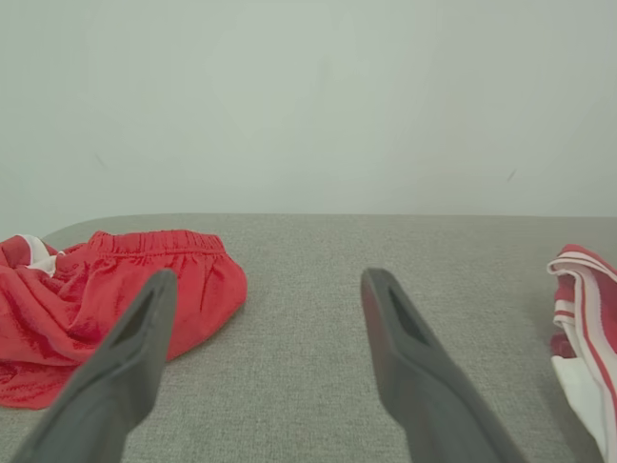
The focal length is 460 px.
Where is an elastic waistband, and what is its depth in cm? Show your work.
Pixel: (168, 240)
Edge pixels: (87, 244), (221, 241)
Size in pixels = √((221 - 87)² + (244 - 241)²) = 134 px
Actual size ≈ 9.1 cm
Depth = focal length · actual size / size in pixels = 460 · 9.1 / 134 = 31.2 cm
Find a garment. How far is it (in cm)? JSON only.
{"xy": [23, 314], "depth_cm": 28.0}
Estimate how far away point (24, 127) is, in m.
0.653
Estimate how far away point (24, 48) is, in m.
0.604
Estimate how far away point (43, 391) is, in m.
0.279
